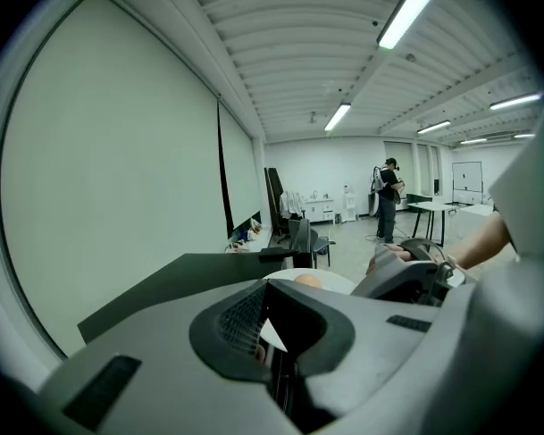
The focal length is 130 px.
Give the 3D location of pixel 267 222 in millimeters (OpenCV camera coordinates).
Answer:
(-117, 142, 3525)

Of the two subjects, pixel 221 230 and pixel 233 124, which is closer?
pixel 221 230

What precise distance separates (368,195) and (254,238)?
4.073m

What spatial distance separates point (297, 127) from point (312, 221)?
2.794m

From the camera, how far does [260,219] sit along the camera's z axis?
3.501 metres

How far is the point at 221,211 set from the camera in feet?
5.059

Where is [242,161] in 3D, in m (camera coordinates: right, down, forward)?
(-0.528, -1.016, 2.280)

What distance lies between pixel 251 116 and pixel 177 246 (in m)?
2.642

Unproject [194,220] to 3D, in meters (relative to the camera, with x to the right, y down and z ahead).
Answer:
(-0.644, 0.025, 1.023)

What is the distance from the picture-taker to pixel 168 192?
2.413 ft

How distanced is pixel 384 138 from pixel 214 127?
18.457ft

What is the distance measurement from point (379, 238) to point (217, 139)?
3428mm

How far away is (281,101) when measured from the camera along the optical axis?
2121 mm

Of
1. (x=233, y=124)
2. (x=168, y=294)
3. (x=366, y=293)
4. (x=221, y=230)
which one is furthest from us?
(x=233, y=124)

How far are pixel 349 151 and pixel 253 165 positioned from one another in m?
3.250

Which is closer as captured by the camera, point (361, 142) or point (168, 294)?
point (168, 294)

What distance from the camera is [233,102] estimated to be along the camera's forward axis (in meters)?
1.574

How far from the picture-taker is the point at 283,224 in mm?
3375

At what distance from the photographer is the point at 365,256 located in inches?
79.64

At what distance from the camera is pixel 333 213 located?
394.0cm

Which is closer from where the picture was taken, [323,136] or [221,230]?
[221,230]

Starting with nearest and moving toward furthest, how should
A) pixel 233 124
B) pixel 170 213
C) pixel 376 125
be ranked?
pixel 170 213 < pixel 233 124 < pixel 376 125

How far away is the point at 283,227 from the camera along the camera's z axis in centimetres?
335.9
